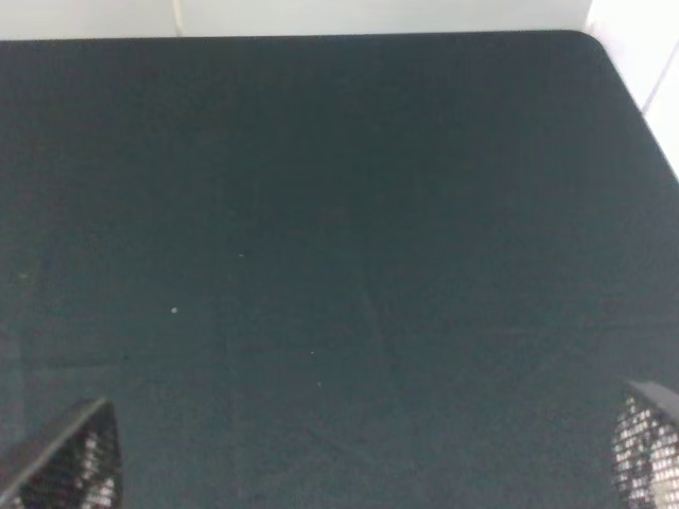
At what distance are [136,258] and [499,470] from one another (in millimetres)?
282

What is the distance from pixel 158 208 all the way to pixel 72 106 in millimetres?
149

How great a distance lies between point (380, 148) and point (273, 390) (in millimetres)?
239

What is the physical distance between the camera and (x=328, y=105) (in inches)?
22.91

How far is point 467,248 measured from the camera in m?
0.485

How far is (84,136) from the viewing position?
0.543m

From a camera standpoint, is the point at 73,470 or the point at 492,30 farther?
the point at 492,30

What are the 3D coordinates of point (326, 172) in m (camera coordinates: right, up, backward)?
(-0.013, 0.068, -0.529)

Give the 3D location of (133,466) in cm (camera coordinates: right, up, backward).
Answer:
(-11.9, -12.0, -37.2)

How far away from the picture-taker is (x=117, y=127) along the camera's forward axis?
1.810 feet

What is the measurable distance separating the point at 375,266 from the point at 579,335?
0.485 ft

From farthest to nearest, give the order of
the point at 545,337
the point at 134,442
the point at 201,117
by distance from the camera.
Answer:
the point at 201,117 → the point at 545,337 → the point at 134,442

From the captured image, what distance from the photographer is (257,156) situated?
0.537 meters

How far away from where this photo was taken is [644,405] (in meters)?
0.100

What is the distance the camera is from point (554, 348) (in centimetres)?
43.6

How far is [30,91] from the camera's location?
1.889 feet

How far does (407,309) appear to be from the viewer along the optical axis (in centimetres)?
44.9

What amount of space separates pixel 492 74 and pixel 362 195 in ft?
0.683

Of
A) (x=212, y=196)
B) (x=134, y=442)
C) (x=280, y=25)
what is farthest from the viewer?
(x=280, y=25)

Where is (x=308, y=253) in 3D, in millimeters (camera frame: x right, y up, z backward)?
(-25, 1, -475)

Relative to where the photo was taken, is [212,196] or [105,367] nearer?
[105,367]

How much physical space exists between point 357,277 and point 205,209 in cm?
13.1
